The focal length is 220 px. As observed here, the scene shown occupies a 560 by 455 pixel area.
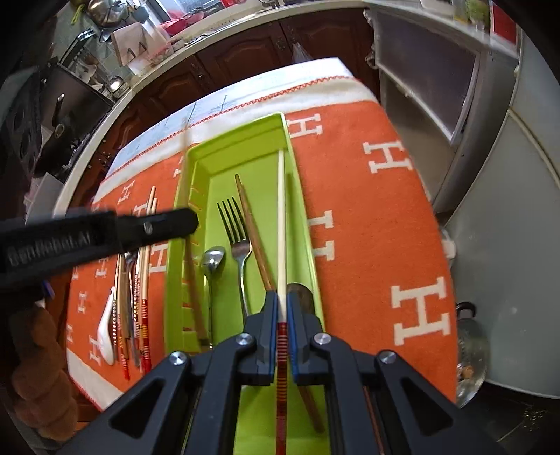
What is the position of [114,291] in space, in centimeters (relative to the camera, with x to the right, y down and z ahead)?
(-24.1, 7.3, 23.5)

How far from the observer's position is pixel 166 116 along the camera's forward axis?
0.823 metres

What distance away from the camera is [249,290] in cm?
17.7

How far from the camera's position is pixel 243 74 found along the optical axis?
71.0 centimetres

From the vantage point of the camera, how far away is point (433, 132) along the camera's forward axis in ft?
1.573

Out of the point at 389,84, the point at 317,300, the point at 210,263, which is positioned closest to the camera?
the point at 317,300

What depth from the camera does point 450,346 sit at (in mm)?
109

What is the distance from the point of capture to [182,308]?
15.7 cm

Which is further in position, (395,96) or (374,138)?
(395,96)

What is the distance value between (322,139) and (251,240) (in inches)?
5.43

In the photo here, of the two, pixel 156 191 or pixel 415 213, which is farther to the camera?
pixel 156 191

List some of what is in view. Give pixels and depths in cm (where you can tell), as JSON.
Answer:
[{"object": "small spoon", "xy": [211, 263], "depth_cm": 19.2}, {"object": "fork", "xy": [238, 241], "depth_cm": 19.5}, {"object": "pale chopstick", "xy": [280, 217], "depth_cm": 15.0}, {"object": "brown chopstick", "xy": [252, 230], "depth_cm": 19.1}, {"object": "green utensil tray", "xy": [300, 209]}]

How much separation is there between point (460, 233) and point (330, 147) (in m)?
0.599

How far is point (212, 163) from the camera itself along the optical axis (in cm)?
23.4

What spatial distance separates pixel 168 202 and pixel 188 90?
32.34 inches

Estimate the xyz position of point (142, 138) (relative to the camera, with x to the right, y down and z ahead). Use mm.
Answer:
(-373, -272, 439)

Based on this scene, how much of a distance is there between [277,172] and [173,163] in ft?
0.645

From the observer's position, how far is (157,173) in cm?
30.8
